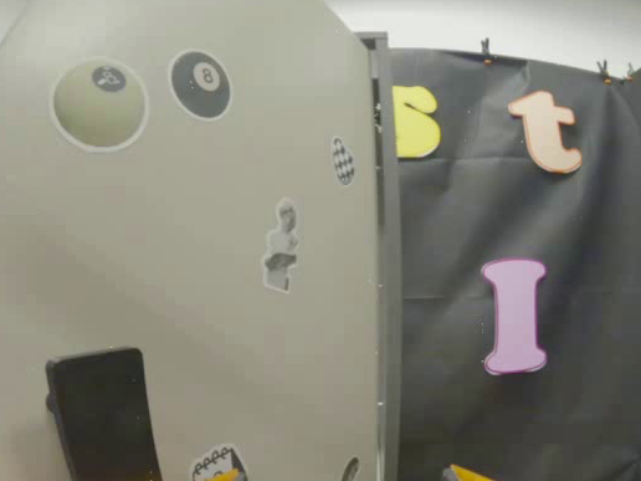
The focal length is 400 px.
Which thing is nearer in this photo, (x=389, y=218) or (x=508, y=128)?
(x=389, y=218)

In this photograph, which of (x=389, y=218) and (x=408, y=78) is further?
(x=408, y=78)

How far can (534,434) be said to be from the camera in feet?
2.388

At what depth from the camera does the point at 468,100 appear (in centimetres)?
89.5

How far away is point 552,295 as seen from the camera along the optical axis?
0.780 meters

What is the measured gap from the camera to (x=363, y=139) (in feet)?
1.229

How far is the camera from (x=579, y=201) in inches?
31.12

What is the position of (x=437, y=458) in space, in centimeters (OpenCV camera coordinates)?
(27.1, 55.6, 75.4)

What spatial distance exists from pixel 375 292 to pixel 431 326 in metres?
0.506

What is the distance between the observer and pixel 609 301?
73.5cm

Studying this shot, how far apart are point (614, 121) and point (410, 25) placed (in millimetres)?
620

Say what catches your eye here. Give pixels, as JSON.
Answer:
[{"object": "dark rectangular handle", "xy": [101, 431]}, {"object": "shoe cabinet door", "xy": [149, 277]}]

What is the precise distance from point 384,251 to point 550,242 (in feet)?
2.022

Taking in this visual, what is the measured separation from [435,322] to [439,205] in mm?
297

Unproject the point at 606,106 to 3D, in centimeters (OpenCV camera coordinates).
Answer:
(73.3, -46.7, 80.1)

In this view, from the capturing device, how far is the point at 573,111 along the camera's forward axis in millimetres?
823

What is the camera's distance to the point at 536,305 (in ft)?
2.570
